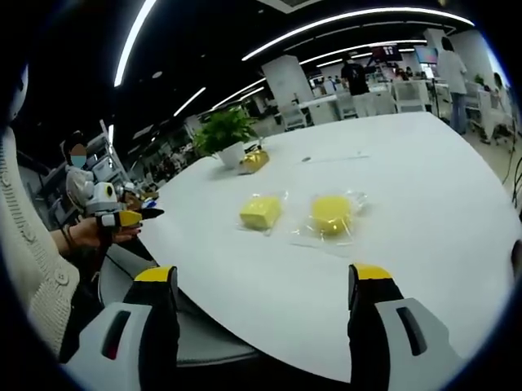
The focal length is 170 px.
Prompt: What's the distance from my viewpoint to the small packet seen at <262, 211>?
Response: 395 millimetres

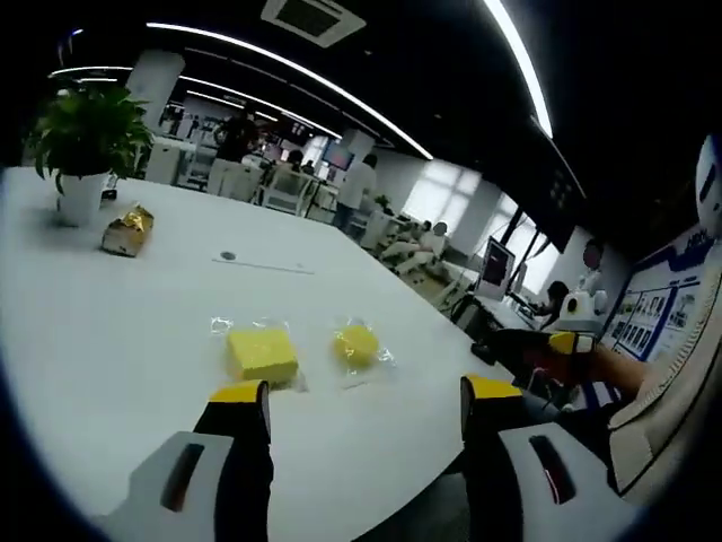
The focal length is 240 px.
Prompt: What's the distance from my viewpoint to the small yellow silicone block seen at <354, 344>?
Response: 395 millimetres

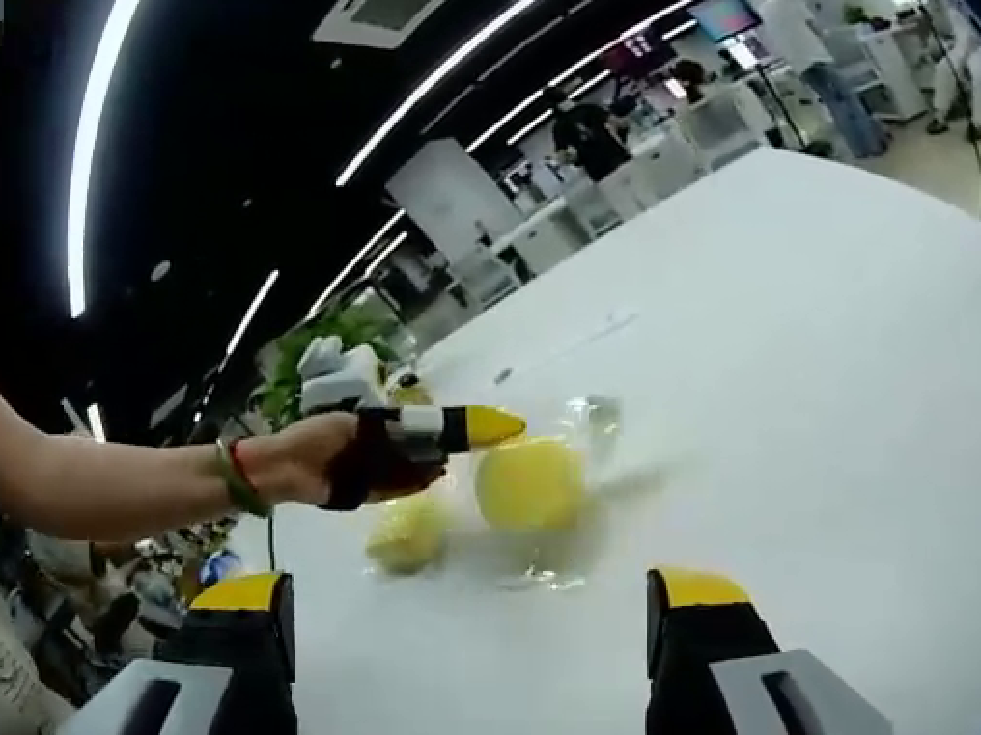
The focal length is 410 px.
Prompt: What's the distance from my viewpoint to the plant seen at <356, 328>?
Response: 956 millimetres

